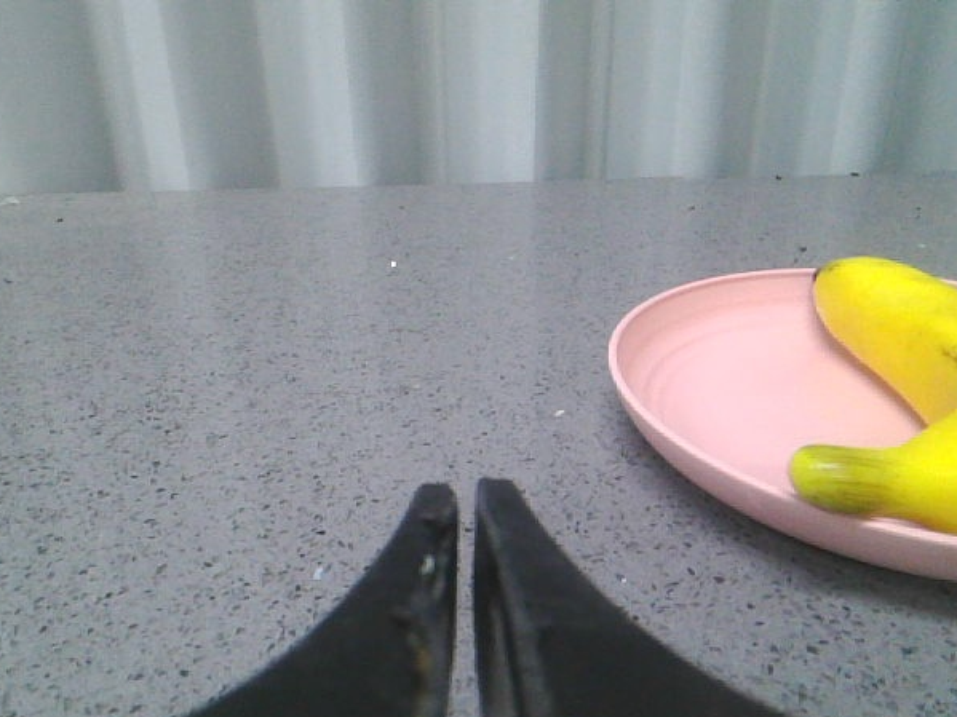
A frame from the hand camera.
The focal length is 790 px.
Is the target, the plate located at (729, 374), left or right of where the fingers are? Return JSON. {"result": "right"}
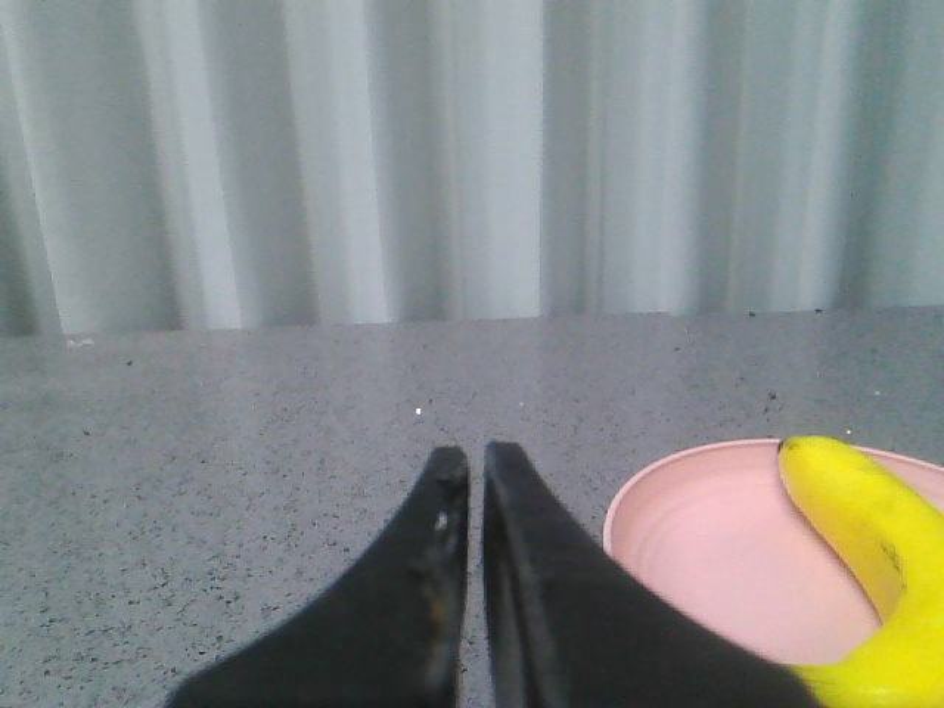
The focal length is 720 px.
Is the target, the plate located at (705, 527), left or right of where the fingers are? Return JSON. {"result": "right"}
